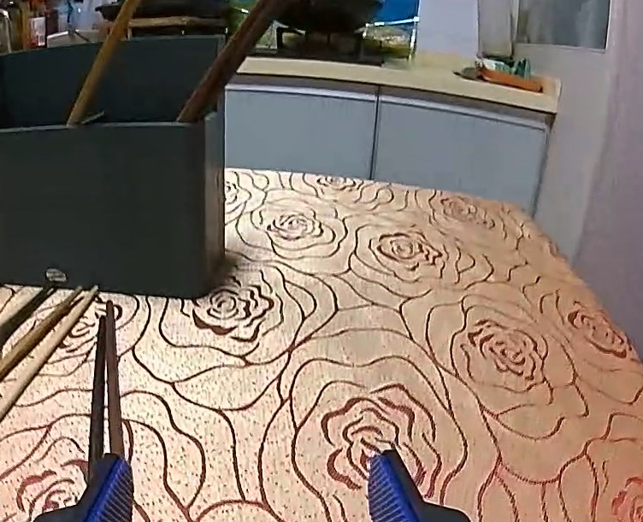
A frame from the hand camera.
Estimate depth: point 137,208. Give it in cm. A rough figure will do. 30
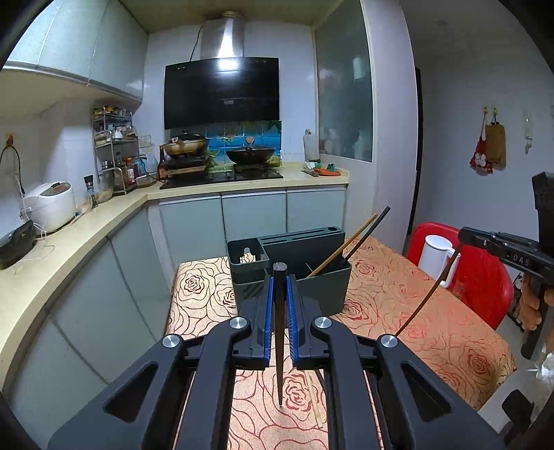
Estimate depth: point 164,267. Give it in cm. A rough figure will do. 121
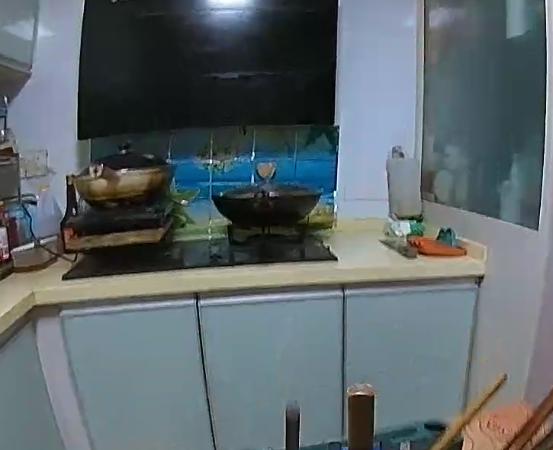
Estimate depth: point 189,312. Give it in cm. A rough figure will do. 112
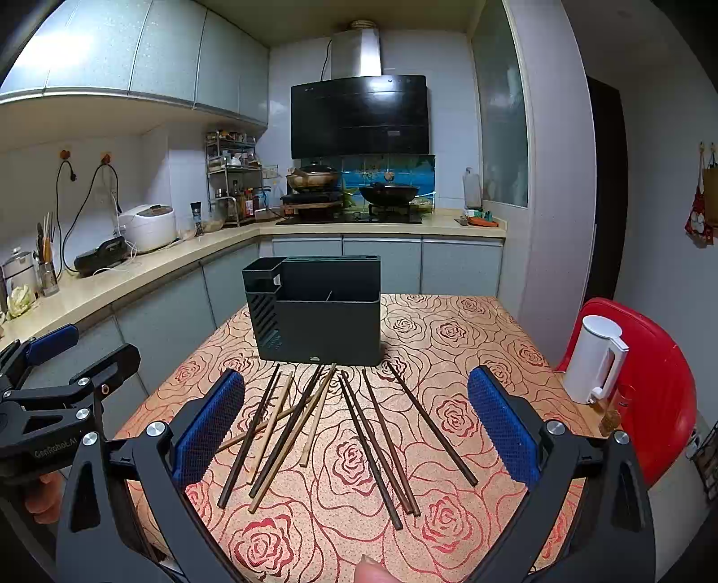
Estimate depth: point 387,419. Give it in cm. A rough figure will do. 32
